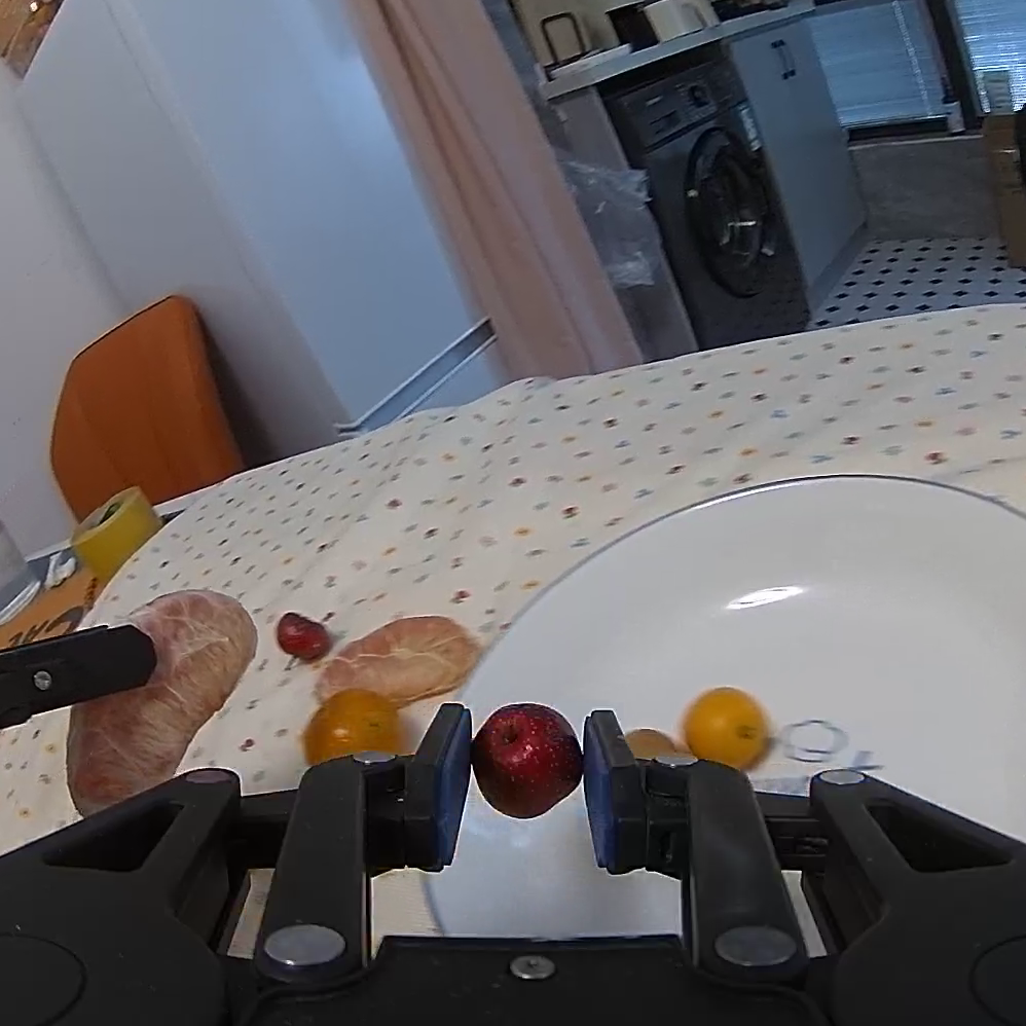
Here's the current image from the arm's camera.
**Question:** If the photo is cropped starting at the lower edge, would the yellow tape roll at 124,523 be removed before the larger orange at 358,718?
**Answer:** no

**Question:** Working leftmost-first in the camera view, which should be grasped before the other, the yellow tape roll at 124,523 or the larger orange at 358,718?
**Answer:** the yellow tape roll

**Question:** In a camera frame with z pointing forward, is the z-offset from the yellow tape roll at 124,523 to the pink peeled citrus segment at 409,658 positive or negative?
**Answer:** negative

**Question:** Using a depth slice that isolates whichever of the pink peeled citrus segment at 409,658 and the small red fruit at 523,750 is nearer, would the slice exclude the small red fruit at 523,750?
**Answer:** no

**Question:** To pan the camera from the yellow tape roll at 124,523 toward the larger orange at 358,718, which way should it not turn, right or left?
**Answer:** left

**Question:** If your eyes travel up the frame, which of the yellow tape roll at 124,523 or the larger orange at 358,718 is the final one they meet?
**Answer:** the yellow tape roll

